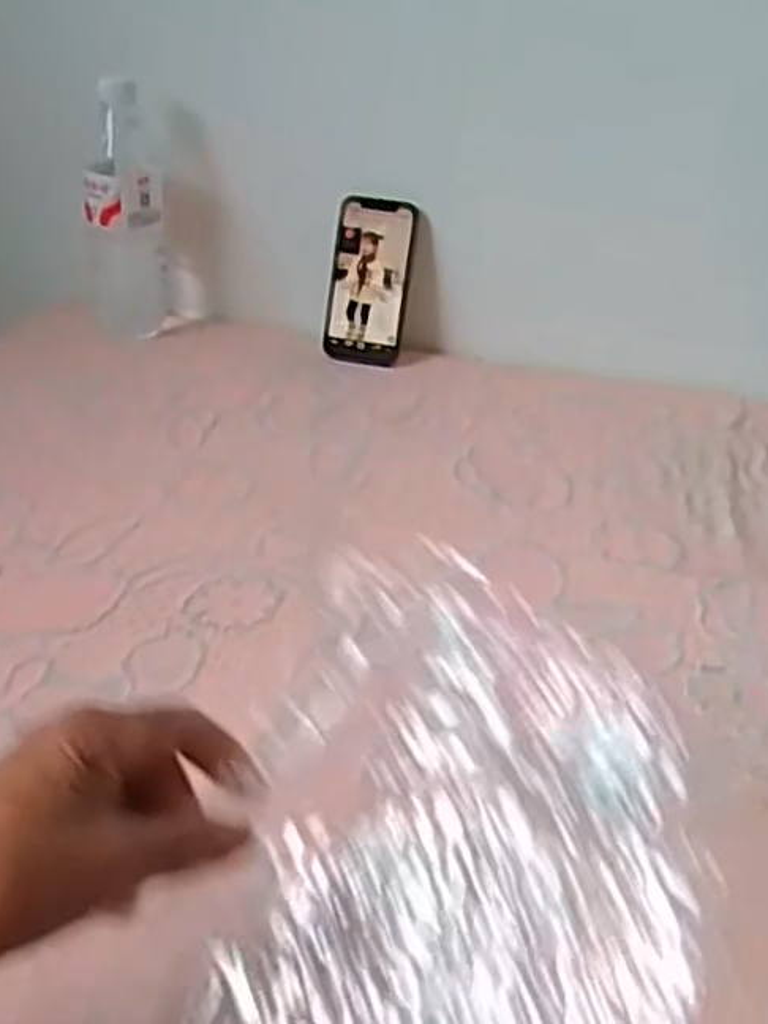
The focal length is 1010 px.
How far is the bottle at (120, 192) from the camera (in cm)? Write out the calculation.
Opposite edges: (115, 77), (130, 337)
True span across the line of sight ≈ 24.1 cm
Span in the image = √((130 - 115)² + (337 - 77)²) = 260 px
Distance = focal length × true span / span in the image = 1010 × 24.1 / 260 = 93.6 cm
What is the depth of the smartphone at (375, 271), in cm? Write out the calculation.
Opposite edges: (380, 197), (357, 363)
True span across the line of sight ≈ 15.6 cm
Span in the image = √((380 - 357)² + (363 - 197)²) = 168 px
Distance = focal length × true span / span in the image = 1010 × 15.6 / 168 = 93.8 cm
